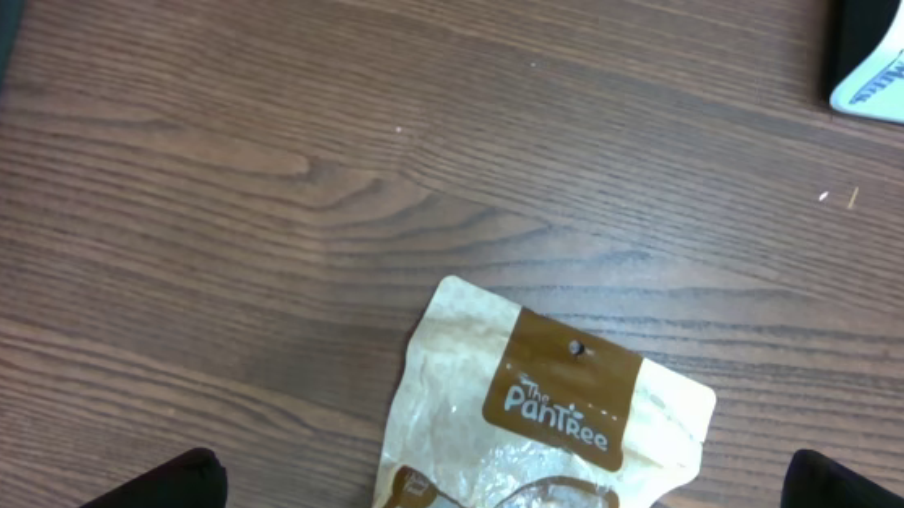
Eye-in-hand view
How far away from the fingertips is the packet? In cm, please. Answer: 17.8
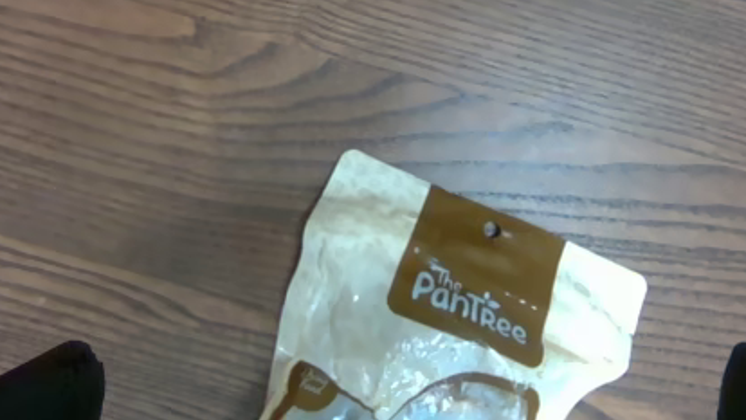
How far away from the fingertips is the packet? In cm, please. Answer: 17.6
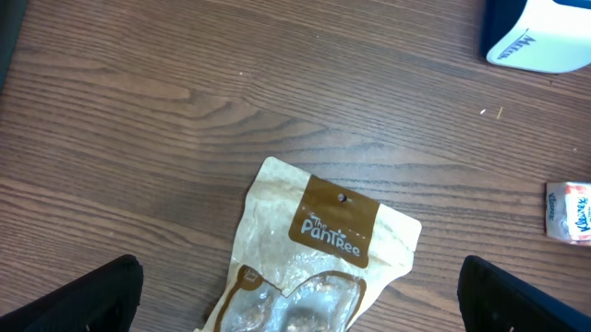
How far away from the fingertips is the packet at 325,243? In cm, please. Answer: 17.8
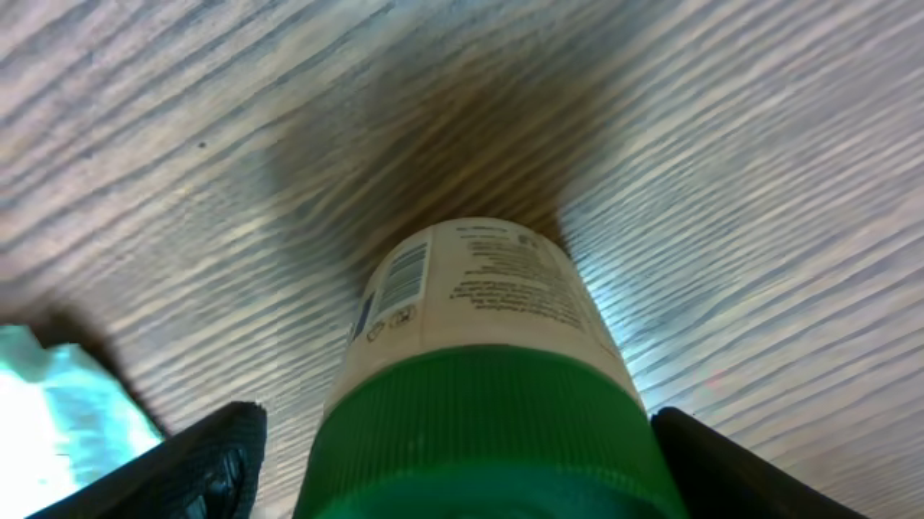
How far away from the fingertips is the green ribbed cap? In cm, please. Answer: 3.4
